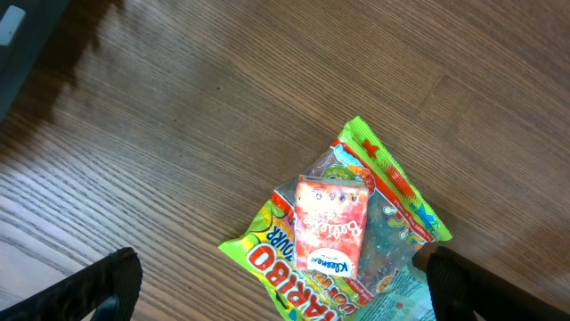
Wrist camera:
Horizontal and vertical move so the jaws point at the Haribo bag at pixel (313, 295), in mm? Tell me briefly.

The offset is 25 mm to the right and 142 mm down.

How far is the pink packet at pixel (331, 203) from the end of the gripper fingers, in mm? Tell me briefly.

About 118 mm straight-line.

